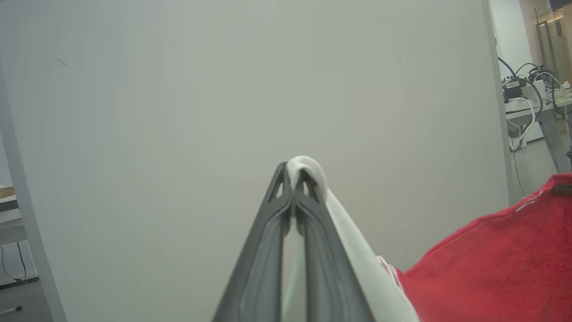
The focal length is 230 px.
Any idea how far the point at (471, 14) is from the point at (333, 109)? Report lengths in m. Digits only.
0.493
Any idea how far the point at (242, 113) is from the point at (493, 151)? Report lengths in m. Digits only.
0.727
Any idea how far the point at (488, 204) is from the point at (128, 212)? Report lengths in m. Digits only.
0.930
